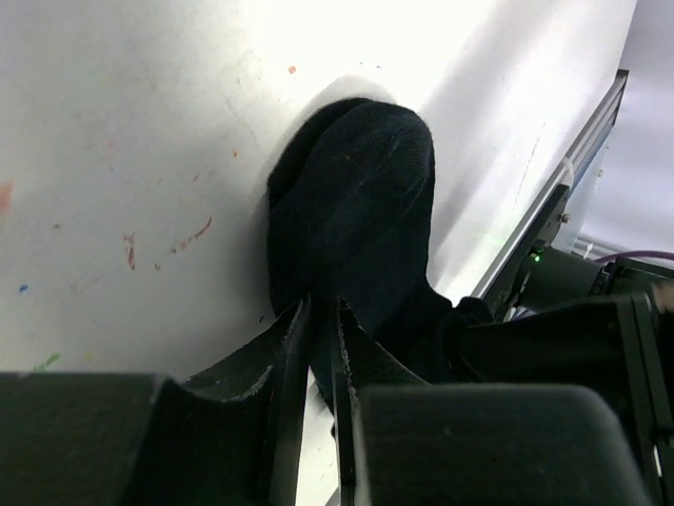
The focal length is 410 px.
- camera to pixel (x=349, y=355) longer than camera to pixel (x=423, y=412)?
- Yes
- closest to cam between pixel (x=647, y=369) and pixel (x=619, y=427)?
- Pixel (x=619, y=427)
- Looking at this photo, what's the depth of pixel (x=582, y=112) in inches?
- About 15.4 inches
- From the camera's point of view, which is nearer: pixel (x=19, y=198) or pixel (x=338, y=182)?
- Pixel (x=19, y=198)
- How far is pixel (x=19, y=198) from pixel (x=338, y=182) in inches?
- About 3.2 inches
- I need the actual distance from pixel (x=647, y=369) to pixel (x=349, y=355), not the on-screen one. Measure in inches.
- About 4.3 inches
